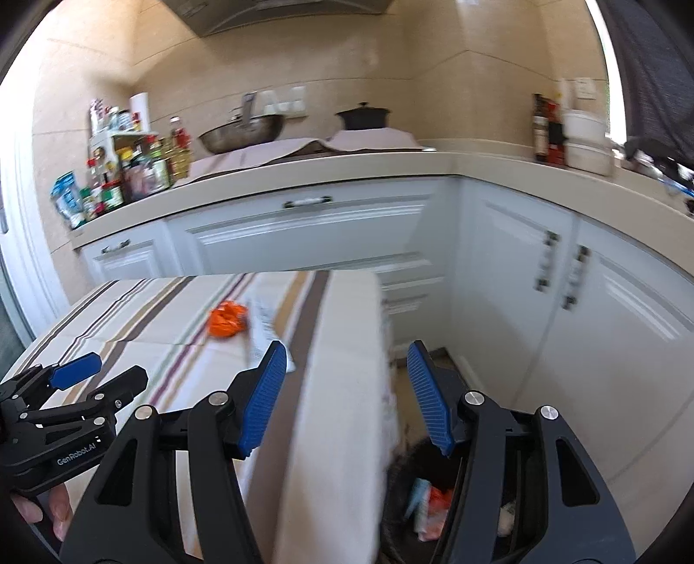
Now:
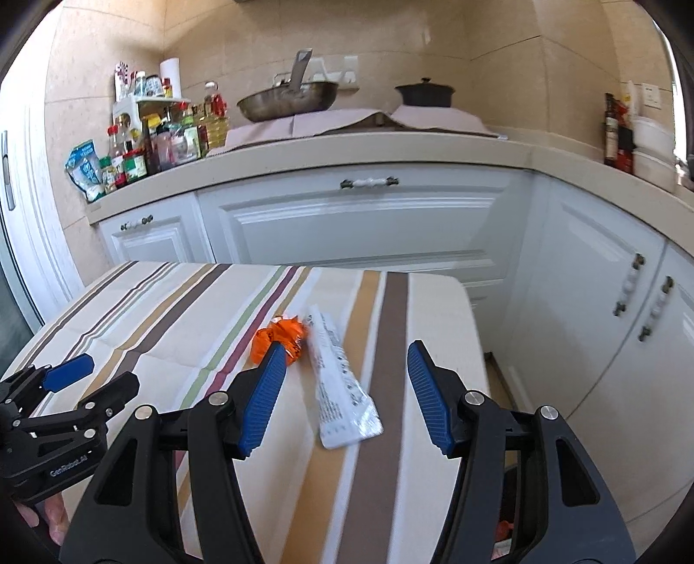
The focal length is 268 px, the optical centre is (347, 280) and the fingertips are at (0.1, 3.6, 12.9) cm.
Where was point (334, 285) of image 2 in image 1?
[272, 283]
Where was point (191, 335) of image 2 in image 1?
[165, 326]
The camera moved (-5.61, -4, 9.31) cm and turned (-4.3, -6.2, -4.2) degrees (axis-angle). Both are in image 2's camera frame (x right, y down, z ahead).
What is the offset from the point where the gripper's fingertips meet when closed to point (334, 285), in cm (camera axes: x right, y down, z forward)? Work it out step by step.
Same point in image 1: (272, 283)
Lens distortion: small
With the camera's turn undone = (272, 283) rotated by (4.3, 6.2, 4.2) degrees = (303, 259)
Disparity in x = 303 − 334 = -31 px
Pixels from centre = 303 − 347 = -44 px
Depth = (focal length × move right − pixels from centre × move ahead) / disparity = (268 × (-5.61) − (-44) × 9.31) / (-31) = (-1503.48 − (-409.64)) / (-31) = -1093.84 / (-31) = 35.3 cm
Right of the camera = (x − centre x) × depth / focal length = (334 − 347) × 35.3 / 268 = -1.7 cm
Down from the camera = (y − centre y) × depth / focal length = (285 − 280) × 35.3 / 268 = 0.7 cm
Offset = (right, down, depth) − fingertips = (-1.7, 0.7, 35.3) − (0.1, 3.6, 12.9) = (-1.8, -2.9, 22.4) cm
Is that point where the fingertips would close? no
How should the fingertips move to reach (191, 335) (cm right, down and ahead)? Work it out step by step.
Same point in image 1: (165, 326)
Lens distortion: significant, but it mostly cancels in the depth
With the camera's turn undone = (165, 326) rotated by (4.3, 6.2, 4.2) degrees = (204, 292)
Disparity in y = 292 − 335 = -43 px
Pixels from centre = 292 − 280 = 12 px
Depth = (focal length × move down − pixels from centre × move ahead) / disparity = (268 × (-4) − 12 × 9.31) / (-43) = (-1072 − 111.72) / (-43) = -1183.72 / (-43) = 27.5 cm
Right of the camera ≈ -18.7 cm
Down from the camera ≈ 6.5 cm
Offset = (right, down, depth) − fingertips = (-18.7, 6.5, 27.5) − (0.1, 3.6, 12.9) = (-18.8, 2.9, 14.6) cm
Is that point where the fingertips would close? no
